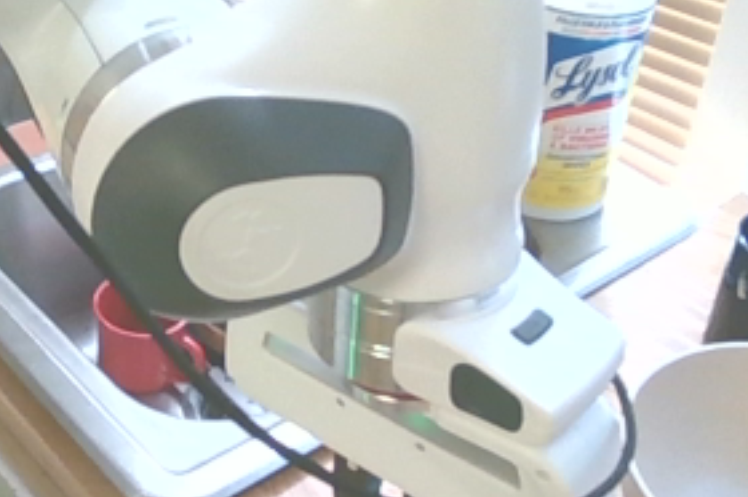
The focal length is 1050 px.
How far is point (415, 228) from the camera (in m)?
0.38
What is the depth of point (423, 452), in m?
0.46
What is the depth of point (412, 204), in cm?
36.0
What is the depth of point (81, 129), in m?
0.36
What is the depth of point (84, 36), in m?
0.39
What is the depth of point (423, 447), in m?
0.46
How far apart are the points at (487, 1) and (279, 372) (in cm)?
22.8
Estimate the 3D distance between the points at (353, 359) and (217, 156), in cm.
13.6
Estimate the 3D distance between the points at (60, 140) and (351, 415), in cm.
19.2
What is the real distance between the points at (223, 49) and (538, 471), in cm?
20.2
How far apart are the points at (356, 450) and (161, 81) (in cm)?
22.8
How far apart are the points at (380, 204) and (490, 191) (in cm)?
5.2
